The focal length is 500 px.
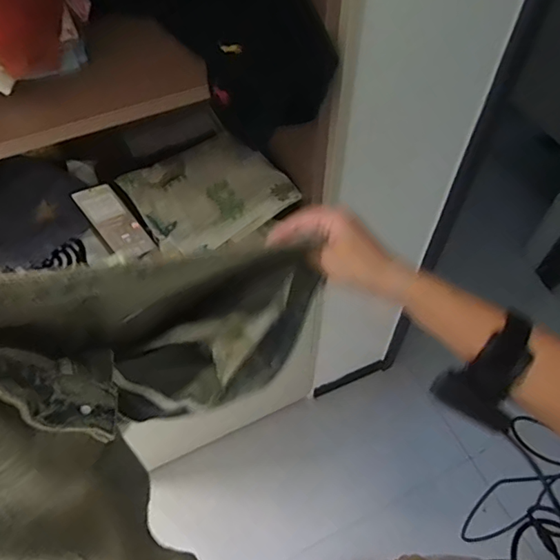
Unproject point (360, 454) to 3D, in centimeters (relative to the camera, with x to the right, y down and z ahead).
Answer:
(27.3, 59.1, 169.1)

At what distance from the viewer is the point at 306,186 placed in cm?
84.3

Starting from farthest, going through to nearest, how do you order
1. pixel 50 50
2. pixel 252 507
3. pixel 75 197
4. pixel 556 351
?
pixel 252 507
pixel 75 197
pixel 50 50
pixel 556 351

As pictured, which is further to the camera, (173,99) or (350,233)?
(173,99)

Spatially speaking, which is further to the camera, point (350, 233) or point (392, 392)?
point (392, 392)

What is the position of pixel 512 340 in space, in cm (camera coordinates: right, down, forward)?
(20.0, 5.2, 42.9)

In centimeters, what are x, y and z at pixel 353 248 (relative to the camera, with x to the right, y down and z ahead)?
(7.1, -3.0, 47.8)

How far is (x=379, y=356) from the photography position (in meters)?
1.65

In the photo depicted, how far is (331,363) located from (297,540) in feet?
1.85

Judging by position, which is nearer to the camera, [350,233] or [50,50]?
[350,233]

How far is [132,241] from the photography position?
85.1cm

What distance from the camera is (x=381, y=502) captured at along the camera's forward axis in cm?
163.5

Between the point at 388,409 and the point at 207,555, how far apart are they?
0.72 metres

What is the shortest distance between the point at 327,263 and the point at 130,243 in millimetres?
473

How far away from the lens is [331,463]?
1679 mm

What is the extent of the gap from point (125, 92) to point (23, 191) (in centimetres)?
37.3

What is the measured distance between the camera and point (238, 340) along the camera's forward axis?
0.48 metres

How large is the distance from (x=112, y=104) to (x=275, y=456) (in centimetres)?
130.7

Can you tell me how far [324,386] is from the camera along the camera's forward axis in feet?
5.30

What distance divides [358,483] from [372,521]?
120 mm

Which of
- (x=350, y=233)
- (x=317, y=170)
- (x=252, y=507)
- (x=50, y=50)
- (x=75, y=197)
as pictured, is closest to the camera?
(x=350, y=233)

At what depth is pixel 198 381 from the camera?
0.48m

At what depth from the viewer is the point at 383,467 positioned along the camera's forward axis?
1669 mm
